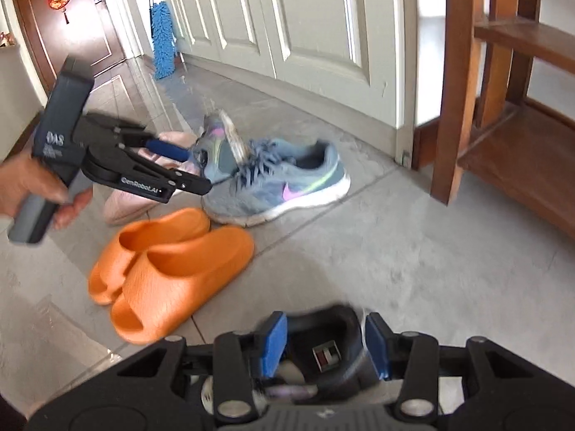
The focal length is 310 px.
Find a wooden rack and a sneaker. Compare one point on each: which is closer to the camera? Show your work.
Wooden rack: pixel (522, 147), depth: about 40.6 cm
Sneaker: pixel (285, 177), depth: about 45.1 cm
Depths: 40.6 < 45.1
Closer: wooden rack
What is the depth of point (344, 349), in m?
0.273
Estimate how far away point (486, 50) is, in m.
0.347
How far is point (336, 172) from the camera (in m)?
0.478
